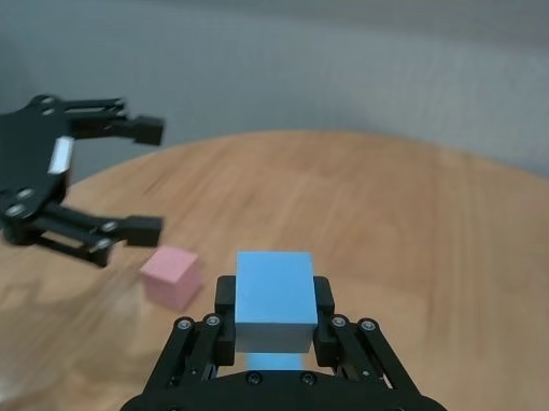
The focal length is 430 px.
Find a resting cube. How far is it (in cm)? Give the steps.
Position in the image: (171, 273)
Edge pixels: (158, 302), (184, 249)
Apparent span = √((184 - 158)² + (302 - 249)²) = 59 px
Physical span ≈ 4.1 cm
Depth = focal length · physical span / apparent span = 430 · 4.1 / 59 = 29.9 cm
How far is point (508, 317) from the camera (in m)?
0.283
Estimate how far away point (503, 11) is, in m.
0.391
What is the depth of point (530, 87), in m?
0.406
